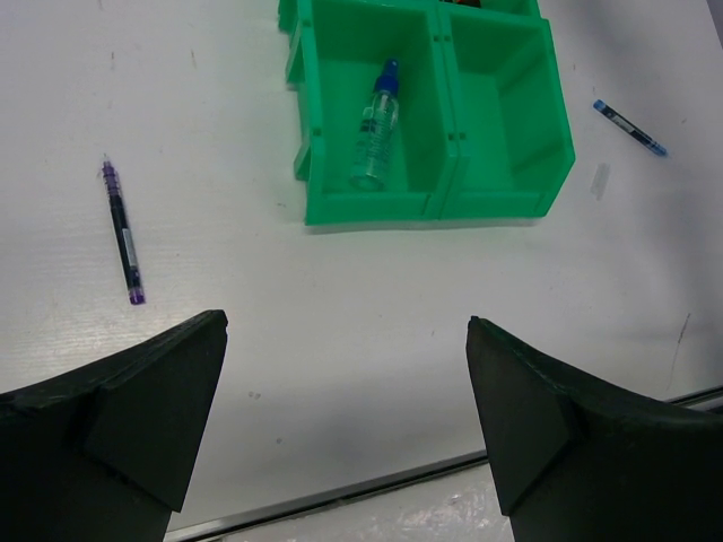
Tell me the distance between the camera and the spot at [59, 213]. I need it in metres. 0.331 meters
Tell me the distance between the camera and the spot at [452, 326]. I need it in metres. 0.412 meters
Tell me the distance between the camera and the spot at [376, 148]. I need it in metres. 0.390 meters
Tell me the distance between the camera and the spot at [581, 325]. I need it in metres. 0.457 meters
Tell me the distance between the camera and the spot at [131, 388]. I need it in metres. 0.091 meters
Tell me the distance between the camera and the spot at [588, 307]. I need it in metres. 0.464 meters
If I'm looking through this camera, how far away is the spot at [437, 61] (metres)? 0.366 meters
